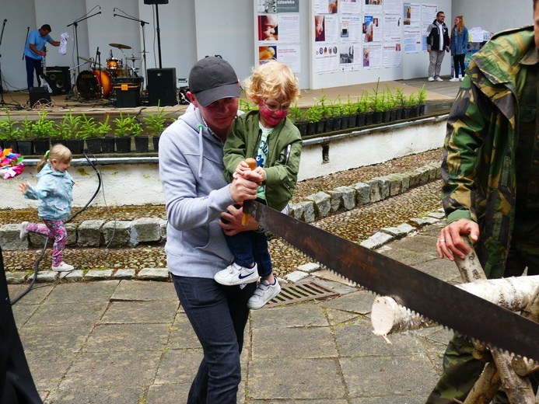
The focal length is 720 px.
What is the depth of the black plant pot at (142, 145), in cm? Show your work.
Edges: (141, 135), (141, 152)
Actual span ≈ 18.9 cm
Span in the image = 152 - 135 = 17 px
Depth = focal length · actual span / span in the image = 720 · 18.9 / 17 = 800.5 cm
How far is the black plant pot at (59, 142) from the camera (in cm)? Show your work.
Edges: (50, 142), (66, 142)
Actual span ≈ 17.8 cm
Span in the image = 66 - 50 = 16 px
Depth = focal length · actual span / span in the image = 720 · 17.8 / 16 = 801.0 cm
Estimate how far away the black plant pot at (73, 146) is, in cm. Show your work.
Edges: (65, 144), (84, 144)
Actual span ≈ 20.5 cm
Span in the image = 84 - 65 = 19 px
Depth = focal length · actual span / span in the image = 720 · 20.5 / 19 = 776.8 cm
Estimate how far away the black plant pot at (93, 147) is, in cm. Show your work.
Edges: (93, 138), (93, 154)
Actual span ≈ 17.9 cm
Span in the image = 154 - 138 = 16 px
Depth = focal length · actual span / span in the image = 720 · 17.9 / 16 = 805.5 cm
